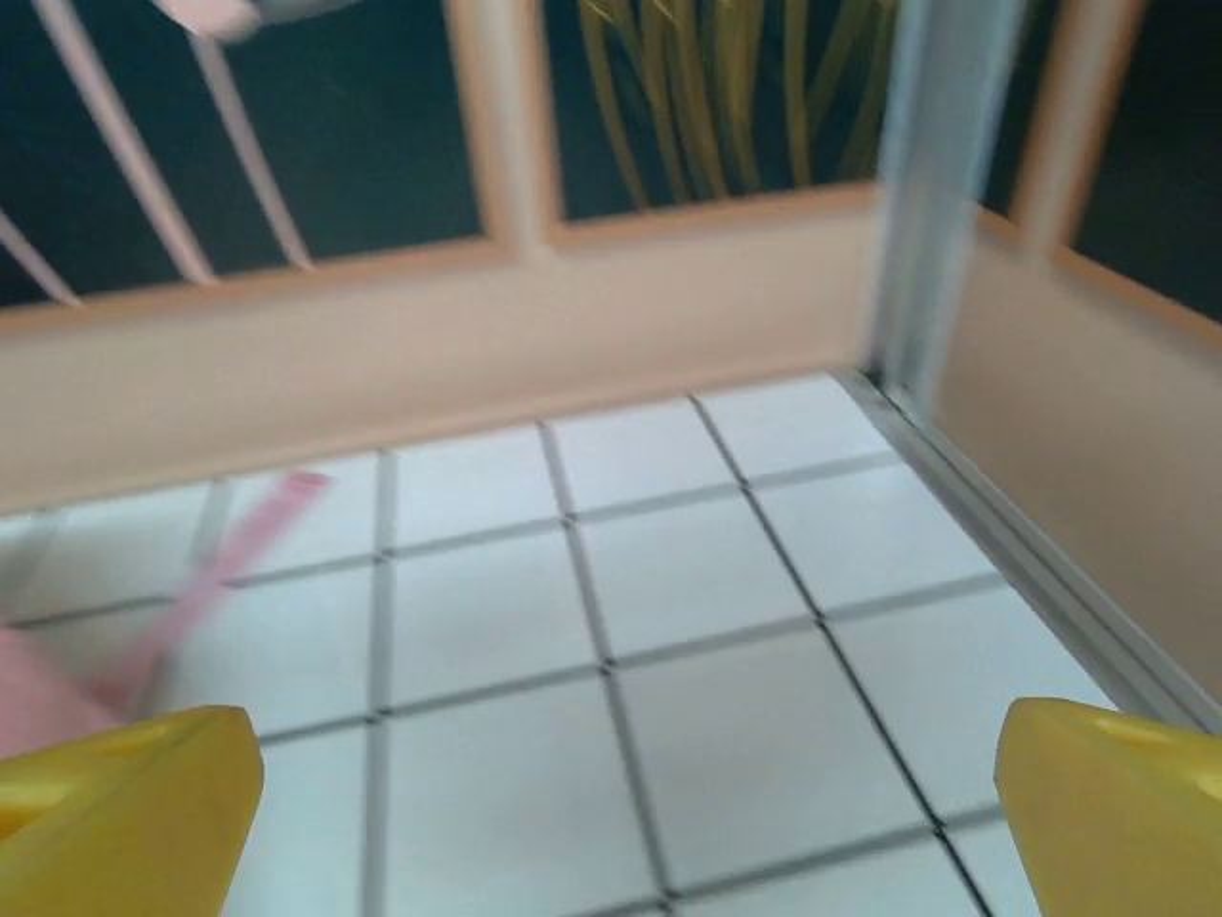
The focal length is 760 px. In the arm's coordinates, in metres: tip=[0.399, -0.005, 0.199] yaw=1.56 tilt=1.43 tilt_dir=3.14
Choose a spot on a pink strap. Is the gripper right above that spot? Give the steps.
Pink strap: pixel (233, 560)
Where the gripper would land: below the picture
Offset right in the picture ≈ -0.221 m
Offset up in the picture ≈ 0.247 m
Picture right, in the arm's axes = (cos(yaw), sin(yaw)) = (cos(1.56), sin(1.56)) = (0.011, 1.000)
Picture up, in the arm's axes = (-sin(yaw), cos(yaw)) = (-1.000, 0.011)
Move = offset right · picture right + offset up · picture up = -0.221 · (0.011, 1.000) + 0.247 · (-1.000, 0.011) = (-0.249, -0.218) m
New position = tip + move = (0.399, -0.005) + (-0.249, -0.218) = (0.150, -0.223) m
Length of the move = √((-0.249)² + (-0.218)²) = 0.331 m
Lined up (within 0.02 m)? 0.331 ≥ 0.02, so no
